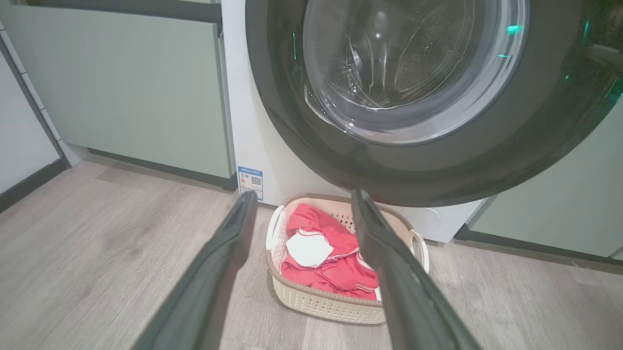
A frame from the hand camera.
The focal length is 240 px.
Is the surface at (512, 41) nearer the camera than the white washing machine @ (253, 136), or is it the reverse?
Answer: The surface at (512, 41)
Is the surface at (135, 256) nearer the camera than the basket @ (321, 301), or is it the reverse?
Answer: The basket @ (321, 301)
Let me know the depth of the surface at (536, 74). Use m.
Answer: 0.344 m
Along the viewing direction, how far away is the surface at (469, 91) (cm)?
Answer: 41.5 cm
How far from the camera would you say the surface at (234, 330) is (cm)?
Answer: 46.6 cm
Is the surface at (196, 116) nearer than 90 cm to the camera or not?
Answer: Yes
